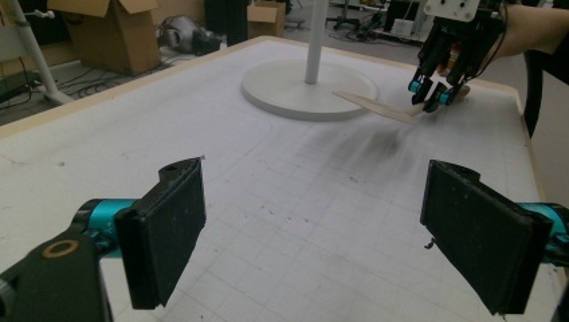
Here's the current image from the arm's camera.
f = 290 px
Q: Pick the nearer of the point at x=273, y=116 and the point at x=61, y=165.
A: The point at x=61, y=165.
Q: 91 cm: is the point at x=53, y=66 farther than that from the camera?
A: Yes.
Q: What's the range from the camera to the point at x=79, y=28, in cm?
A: 191.7 cm.
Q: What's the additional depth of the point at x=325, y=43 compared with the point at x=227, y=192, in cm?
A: 270.3 cm.
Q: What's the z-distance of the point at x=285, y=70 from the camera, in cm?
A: 48.1 cm.
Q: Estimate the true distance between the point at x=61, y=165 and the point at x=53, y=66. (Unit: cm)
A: 235.8 cm.
